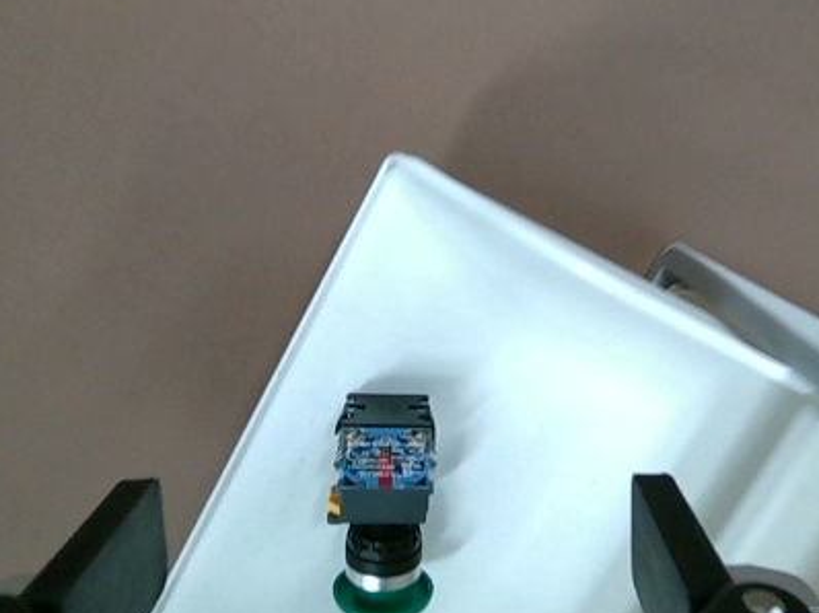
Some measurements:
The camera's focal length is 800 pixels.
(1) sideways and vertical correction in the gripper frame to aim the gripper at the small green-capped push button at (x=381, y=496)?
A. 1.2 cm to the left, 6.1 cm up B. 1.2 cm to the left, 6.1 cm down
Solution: B.
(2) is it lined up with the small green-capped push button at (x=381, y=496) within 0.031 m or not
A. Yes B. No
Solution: B.
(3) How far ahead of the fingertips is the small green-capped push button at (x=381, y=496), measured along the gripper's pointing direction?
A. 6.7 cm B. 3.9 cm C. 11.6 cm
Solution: C.
